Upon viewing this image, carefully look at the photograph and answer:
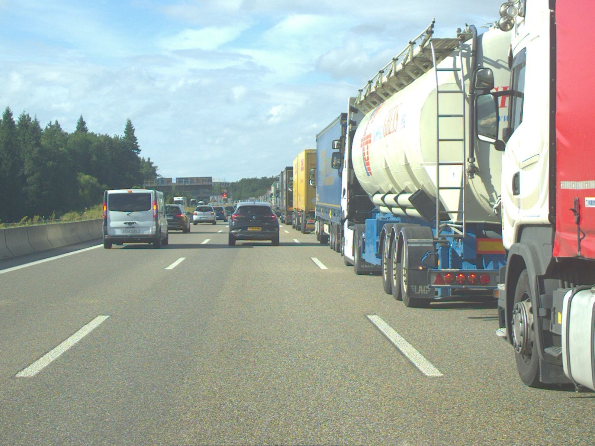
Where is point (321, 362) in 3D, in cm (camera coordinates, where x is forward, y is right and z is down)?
(1221, 23, 133)

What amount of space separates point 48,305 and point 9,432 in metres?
10.5

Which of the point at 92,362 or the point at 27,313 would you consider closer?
the point at 92,362

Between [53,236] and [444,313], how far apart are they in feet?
85.6

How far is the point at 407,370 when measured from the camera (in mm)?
11540

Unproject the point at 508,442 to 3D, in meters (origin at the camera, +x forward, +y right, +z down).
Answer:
(8.20, 1.35, 1.40)

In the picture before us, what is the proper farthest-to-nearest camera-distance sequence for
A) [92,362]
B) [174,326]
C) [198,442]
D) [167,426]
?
[174,326] → [92,362] → [167,426] → [198,442]

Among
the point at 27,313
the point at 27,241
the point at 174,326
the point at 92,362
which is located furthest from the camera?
the point at 27,241

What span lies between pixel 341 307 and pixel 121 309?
10.5 feet

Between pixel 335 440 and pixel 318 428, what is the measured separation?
0.45 meters

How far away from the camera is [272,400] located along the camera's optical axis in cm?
976

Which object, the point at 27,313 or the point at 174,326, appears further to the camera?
the point at 27,313

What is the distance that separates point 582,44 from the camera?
8519 mm

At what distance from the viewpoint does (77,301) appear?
762 inches

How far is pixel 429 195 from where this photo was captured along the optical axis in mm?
17798

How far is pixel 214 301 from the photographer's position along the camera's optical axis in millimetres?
19566

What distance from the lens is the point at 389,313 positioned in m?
17.5

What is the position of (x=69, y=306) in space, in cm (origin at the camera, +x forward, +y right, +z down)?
(1857, -333, 122)

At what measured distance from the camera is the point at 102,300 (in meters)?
19.5

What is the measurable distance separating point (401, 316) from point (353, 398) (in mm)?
7216

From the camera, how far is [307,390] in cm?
1033

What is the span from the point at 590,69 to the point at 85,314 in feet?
34.1

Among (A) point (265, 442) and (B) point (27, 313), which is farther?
(B) point (27, 313)
